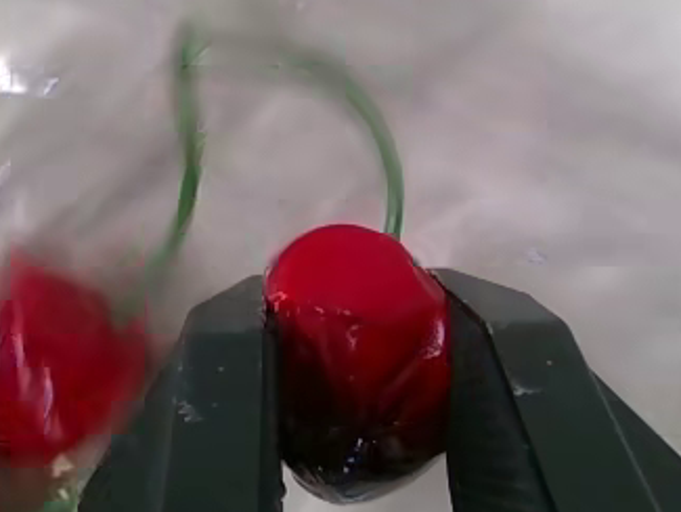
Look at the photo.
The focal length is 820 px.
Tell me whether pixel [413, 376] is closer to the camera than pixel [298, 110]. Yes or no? Yes.
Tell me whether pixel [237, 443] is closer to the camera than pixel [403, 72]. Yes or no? Yes.
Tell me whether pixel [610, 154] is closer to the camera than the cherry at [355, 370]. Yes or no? No.
